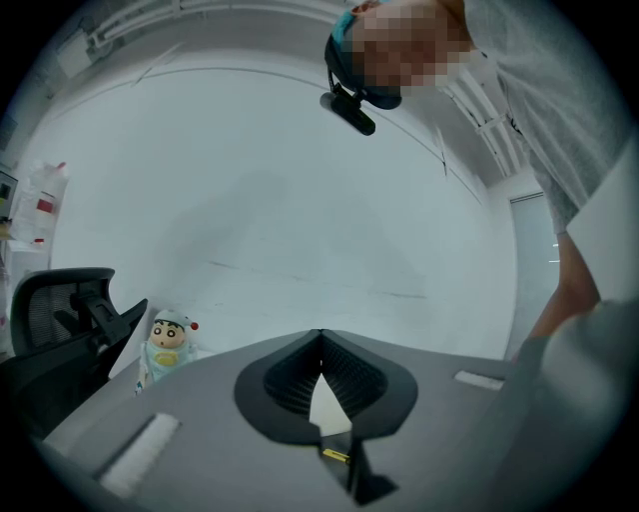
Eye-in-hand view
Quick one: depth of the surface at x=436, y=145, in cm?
about 95.6 cm

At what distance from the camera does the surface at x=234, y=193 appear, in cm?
about 44.9 cm

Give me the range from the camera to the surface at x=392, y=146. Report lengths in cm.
about 71.9 cm

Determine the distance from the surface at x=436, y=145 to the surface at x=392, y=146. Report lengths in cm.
about 75.3 cm

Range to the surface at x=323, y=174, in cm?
about 55.8 cm

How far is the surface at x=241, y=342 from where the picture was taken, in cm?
about 41.9 cm

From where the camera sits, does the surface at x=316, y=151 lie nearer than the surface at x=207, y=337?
no

